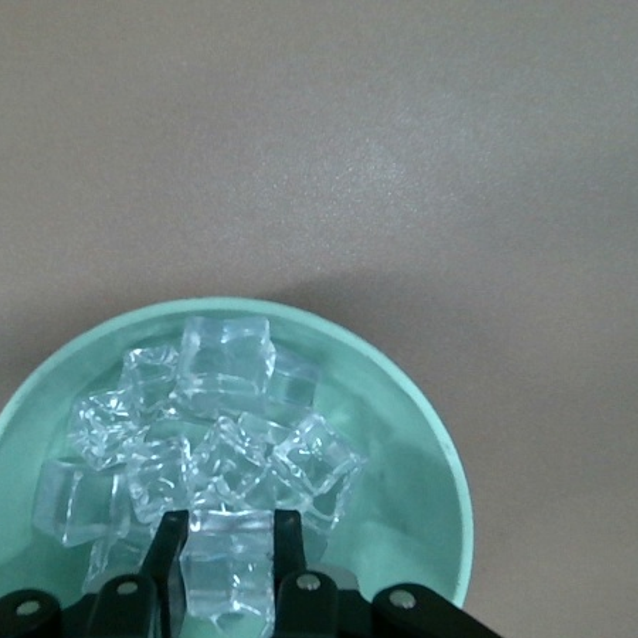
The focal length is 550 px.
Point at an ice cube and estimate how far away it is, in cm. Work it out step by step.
Position in the image: (104, 421)
Edges: (93, 394), (115, 463)
Size in the image = sqrt((115 - 93)**2 + (463 - 394)**2) = 72 px
True size ~ 2.2 cm
Depth = focal length * true size / size in the image = 550 * 2.2 / 72 = 16.8 cm
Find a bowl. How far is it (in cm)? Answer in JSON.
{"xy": [403, 530], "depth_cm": 16.4}
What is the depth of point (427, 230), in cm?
18.6
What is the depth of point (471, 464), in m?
0.20
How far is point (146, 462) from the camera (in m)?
0.17
